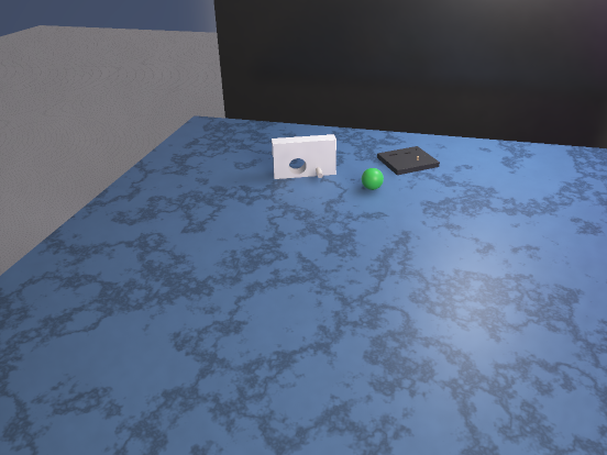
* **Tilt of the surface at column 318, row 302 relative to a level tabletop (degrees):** 0
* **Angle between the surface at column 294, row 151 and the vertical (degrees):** 0
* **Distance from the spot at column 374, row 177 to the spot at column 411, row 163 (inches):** 6
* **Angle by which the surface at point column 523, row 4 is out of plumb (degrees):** 0
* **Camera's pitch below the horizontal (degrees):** 34
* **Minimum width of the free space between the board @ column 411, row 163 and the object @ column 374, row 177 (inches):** 2
